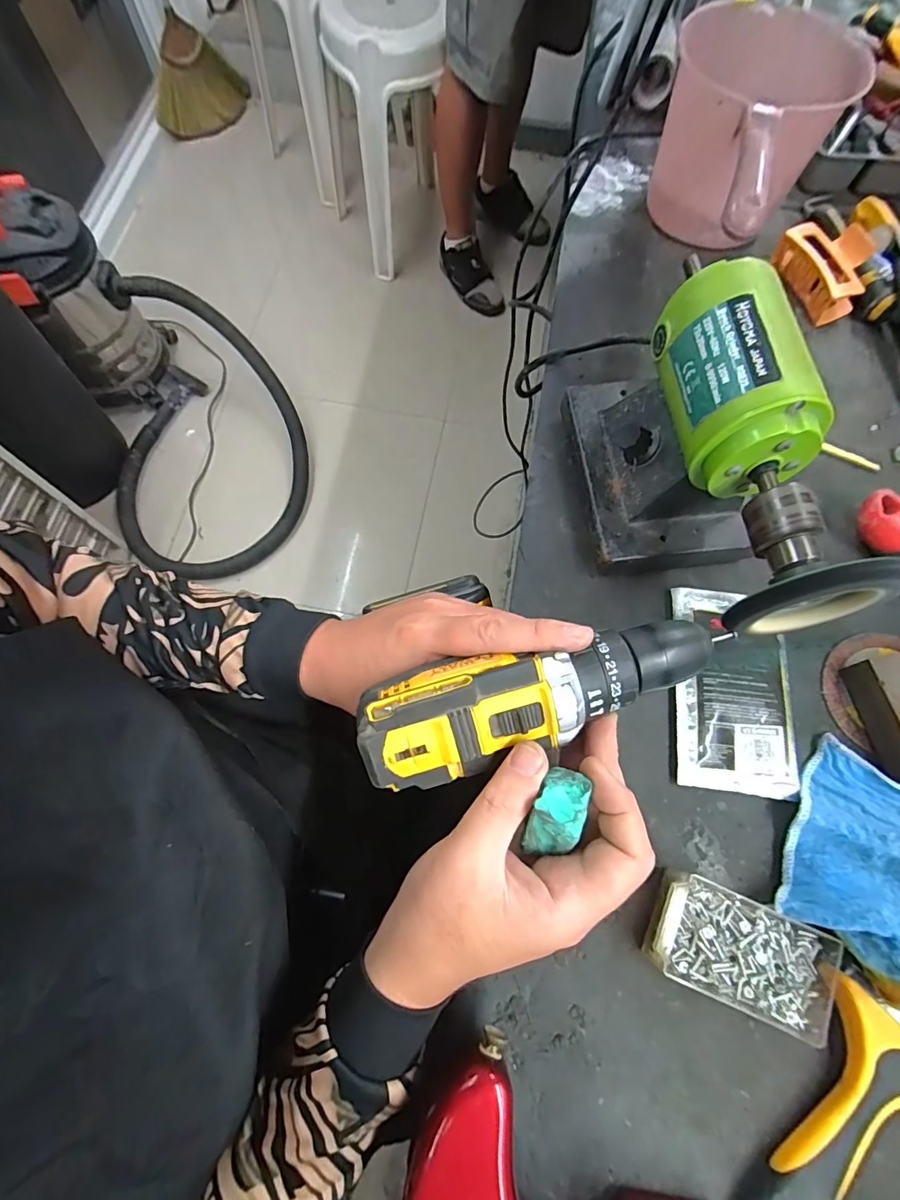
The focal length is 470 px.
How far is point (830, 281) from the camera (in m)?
0.395
